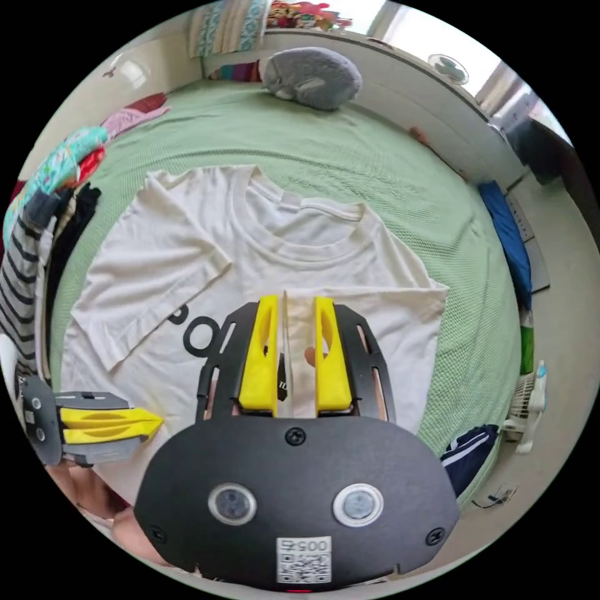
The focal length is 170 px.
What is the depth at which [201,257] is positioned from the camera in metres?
0.196

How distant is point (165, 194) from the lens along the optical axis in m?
0.186

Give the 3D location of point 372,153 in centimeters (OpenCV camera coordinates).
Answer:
(21.0, -44.7, 38.1)

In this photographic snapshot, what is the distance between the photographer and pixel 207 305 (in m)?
0.187

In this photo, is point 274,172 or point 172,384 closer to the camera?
point 172,384

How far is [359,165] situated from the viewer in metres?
0.341

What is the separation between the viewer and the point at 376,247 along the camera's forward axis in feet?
0.769

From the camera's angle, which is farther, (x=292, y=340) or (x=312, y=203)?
(x=312, y=203)

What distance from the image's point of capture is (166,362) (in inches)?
6.34

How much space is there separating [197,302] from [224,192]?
0.177 m

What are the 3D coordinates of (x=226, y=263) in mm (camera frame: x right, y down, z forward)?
(-93, -49, 198)

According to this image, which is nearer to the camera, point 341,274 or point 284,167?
point 341,274

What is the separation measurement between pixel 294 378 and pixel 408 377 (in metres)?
0.157

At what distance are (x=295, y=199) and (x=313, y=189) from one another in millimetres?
64

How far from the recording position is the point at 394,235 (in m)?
0.263

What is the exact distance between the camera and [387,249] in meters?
0.241

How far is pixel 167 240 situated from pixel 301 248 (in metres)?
0.191

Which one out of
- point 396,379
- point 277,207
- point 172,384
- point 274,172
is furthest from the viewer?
point 274,172

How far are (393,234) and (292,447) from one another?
316 millimetres

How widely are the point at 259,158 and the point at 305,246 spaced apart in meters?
0.239

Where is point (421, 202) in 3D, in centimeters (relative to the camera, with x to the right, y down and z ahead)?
(30.8, -26.0, 34.4)

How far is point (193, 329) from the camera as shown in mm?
177

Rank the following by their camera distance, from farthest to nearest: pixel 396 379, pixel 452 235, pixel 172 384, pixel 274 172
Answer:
pixel 452 235
pixel 274 172
pixel 396 379
pixel 172 384
